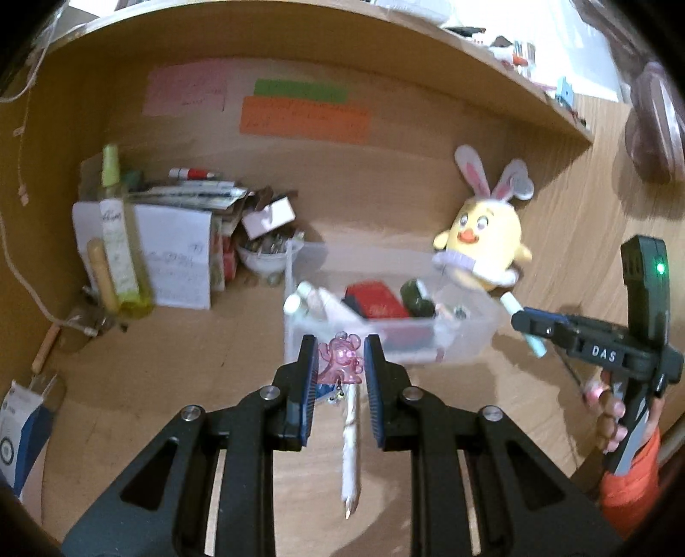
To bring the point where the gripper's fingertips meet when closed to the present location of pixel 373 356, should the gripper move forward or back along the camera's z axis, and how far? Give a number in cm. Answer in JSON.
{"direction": "back", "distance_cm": 2.9}

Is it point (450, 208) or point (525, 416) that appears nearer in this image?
point (525, 416)

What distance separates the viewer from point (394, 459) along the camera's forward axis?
0.189 m

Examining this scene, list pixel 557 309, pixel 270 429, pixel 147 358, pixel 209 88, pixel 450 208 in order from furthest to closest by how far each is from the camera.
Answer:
1. pixel 450 208
2. pixel 557 309
3. pixel 209 88
4. pixel 147 358
5. pixel 270 429

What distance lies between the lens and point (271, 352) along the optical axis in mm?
277

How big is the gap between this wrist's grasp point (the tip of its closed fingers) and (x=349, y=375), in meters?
0.017

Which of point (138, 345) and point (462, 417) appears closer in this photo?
point (462, 417)

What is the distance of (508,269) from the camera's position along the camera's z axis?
0.406 meters

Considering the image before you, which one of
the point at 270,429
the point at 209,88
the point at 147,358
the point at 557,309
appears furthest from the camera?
the point at 557,309

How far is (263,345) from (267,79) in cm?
38.1

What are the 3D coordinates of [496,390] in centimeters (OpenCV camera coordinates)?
(19.3, 14.1, 26.6)

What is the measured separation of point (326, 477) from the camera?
6.61 inches

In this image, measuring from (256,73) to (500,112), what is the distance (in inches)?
17.48

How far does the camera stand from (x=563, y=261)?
34.0cm

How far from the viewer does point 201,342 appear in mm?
265

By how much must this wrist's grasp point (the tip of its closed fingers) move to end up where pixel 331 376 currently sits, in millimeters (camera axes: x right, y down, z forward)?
(-5, 13, -11)

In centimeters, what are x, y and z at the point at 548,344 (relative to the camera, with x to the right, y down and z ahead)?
(36.4, 11.9, 34.7)

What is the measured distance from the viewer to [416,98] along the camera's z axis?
0.369 meters

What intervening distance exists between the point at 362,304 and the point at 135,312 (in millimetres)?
306

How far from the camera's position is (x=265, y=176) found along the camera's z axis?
0.393 metres

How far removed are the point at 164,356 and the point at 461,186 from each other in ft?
1.894

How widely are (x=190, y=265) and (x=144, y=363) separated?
0.131 metres

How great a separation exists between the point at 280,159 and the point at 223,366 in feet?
1.034

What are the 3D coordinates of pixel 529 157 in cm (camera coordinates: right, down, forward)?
(37.5, -23.9, 38.6)

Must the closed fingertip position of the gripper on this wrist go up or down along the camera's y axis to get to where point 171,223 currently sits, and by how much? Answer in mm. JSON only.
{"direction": "up", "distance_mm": 96}

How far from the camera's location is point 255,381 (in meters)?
0.240

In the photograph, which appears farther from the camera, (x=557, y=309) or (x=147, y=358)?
(x=557, y=309)
